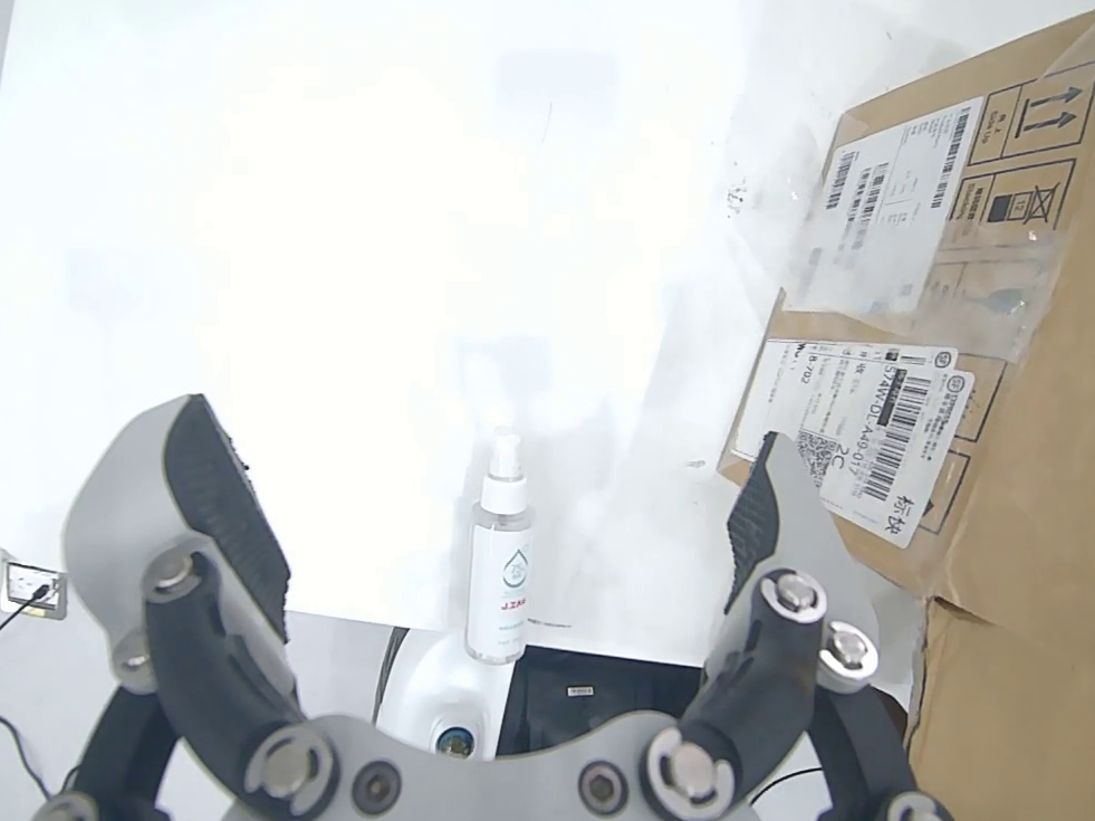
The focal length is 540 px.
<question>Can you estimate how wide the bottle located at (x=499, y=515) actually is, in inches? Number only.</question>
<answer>1.3</answer>
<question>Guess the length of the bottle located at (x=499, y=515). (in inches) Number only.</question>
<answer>5.6</answer>
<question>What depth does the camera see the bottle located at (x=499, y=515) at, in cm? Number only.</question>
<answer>30.8</answer>
